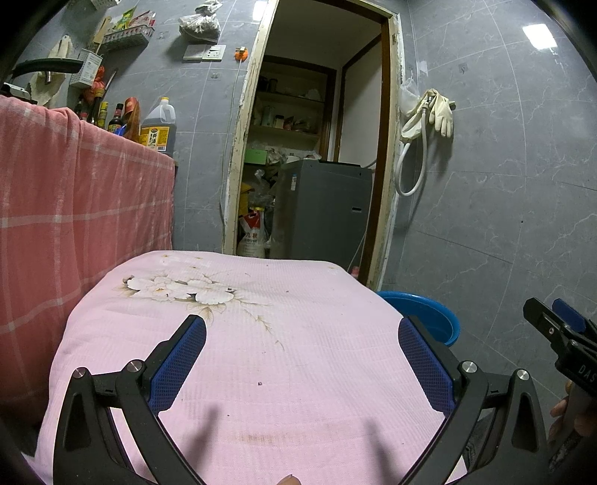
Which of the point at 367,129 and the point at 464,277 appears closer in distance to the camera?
the point at 464,277

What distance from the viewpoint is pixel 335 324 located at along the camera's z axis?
0.838ft

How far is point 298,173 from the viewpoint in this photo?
49.44 inches

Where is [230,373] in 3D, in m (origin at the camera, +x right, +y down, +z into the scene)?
(-0.056, 0.099, 0.160)

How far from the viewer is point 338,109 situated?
1878 millimetres

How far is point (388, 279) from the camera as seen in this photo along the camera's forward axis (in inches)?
43.89

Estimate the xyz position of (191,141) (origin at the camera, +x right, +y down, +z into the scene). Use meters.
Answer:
(-0.403, -0.410, 0.718)

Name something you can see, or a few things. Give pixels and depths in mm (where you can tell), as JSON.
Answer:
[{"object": "red checked cloth", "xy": [75, 209]}, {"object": "grey appliance", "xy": [321, 209], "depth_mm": 1313}, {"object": "pink cloth", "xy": [261, 354], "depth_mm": 186}, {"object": "open doorway", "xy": [310, 149], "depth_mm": 2094}]

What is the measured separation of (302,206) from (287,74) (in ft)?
5.340

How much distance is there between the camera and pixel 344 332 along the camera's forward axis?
243 mm

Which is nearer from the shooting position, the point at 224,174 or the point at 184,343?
the point at 184,343

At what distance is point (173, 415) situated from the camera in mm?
109

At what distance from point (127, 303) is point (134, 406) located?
0.757 ft

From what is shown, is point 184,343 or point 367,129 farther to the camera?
point 367,129

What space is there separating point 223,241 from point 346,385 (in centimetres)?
78.9

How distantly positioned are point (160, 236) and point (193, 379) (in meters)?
0.584

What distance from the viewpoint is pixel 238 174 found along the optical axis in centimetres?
81.5

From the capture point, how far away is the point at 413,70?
0.828 m
